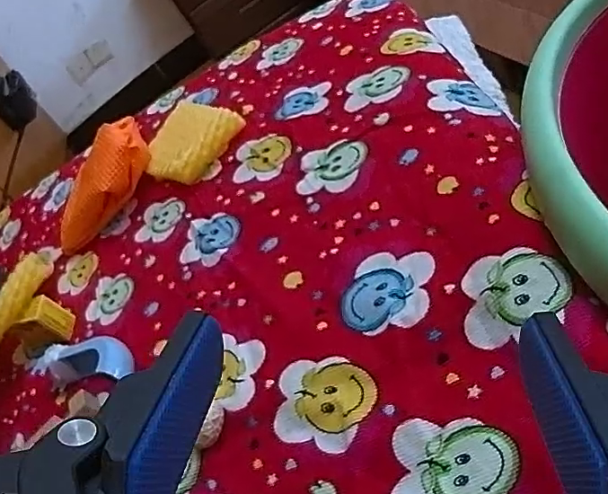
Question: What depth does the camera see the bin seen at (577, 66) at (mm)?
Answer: 198

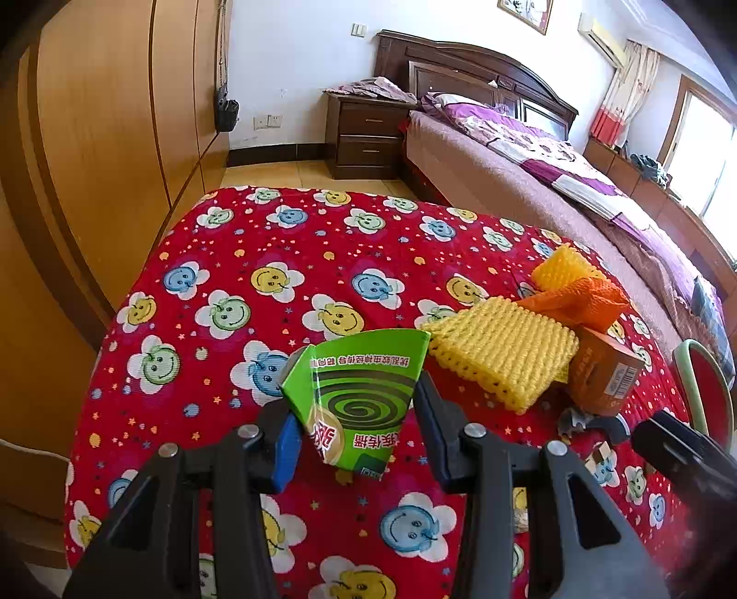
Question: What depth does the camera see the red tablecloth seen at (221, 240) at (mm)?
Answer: 217

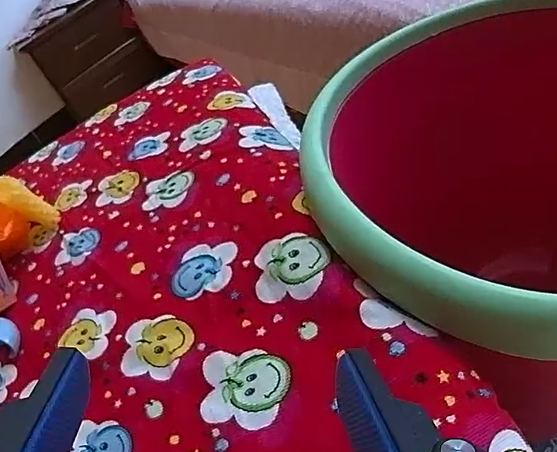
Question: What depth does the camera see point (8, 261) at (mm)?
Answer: 324

